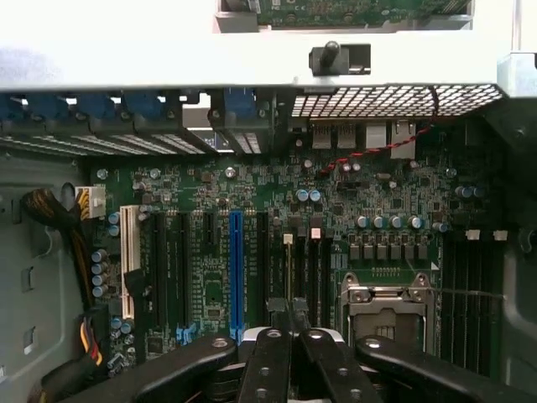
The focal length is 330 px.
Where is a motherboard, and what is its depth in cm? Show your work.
Location: (228, 232)
Opposite edges: (93, 255), (501, 236)
Size in pixels = √((501 − 93)² + (255 − 236)²) = 408 px
Actual size ≈ 31.0 cm
Distance = focal length × actual size / size in pixels = 330 × 31.0 / 408 = 25.1 cm
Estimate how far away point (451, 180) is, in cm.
25.9
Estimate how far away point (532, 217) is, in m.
0.234
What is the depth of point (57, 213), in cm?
20.0
